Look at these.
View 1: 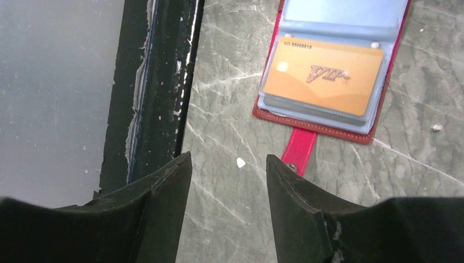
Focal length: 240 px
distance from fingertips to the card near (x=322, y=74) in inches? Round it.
4 inches
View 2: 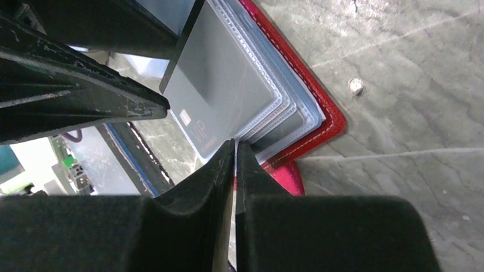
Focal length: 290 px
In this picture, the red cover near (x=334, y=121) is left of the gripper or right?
right
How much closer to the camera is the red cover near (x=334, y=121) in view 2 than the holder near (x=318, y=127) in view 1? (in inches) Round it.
4 inches
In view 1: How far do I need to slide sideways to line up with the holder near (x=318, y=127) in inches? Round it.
right by 3 inches
